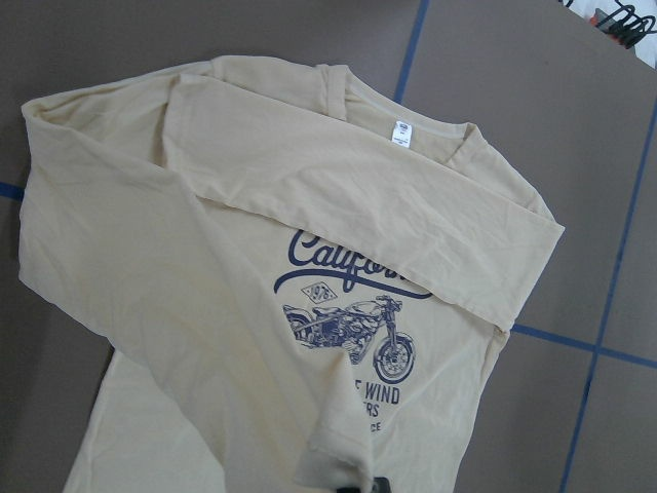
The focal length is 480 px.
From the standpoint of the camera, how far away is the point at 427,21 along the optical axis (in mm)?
505

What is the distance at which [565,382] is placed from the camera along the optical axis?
62.3 cm

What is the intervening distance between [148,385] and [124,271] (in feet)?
0.458

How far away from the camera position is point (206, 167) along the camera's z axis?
0.418m

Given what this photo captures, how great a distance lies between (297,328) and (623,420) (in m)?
0.530

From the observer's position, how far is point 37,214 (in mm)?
347

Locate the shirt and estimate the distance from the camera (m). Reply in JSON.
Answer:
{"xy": [206, 309], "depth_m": 0.273}

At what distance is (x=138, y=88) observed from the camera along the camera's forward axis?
390mm

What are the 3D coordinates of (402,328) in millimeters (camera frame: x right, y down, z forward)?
(79, 84, 510)

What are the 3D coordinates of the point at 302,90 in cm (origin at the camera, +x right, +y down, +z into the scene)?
(-2.5, -15.0, 45.1)

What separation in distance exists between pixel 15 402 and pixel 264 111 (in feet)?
1.027

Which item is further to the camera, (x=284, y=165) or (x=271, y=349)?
(x=284, y=165)

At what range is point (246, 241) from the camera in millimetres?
435

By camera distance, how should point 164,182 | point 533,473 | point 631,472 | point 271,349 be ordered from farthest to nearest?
point 631,472 → point 533,473 → point 164,182 → point 271,349

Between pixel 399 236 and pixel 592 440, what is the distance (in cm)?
42.7

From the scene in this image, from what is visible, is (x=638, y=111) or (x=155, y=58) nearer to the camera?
(x=155, y=58)

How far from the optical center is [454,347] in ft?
1.771

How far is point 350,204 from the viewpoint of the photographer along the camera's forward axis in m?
0.476
